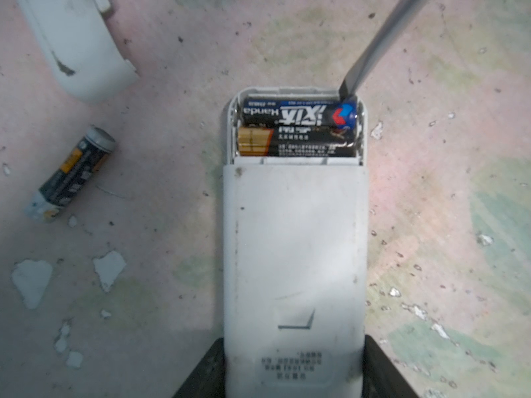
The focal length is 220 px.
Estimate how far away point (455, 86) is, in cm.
9.4
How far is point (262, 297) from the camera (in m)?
0.081
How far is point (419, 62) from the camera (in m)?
0.094
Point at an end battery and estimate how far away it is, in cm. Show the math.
Position in the image: (93, 150)
Endpoints: (35, 219), (106, 132)
Size in pixels = √((106 − 35)² + (219 − 132)²) = 112 px
Real size ≈ 4.3 cm
Depth = focal length × real size / size in pixels = 220 × 4.3 / 112 = 8.4 cm
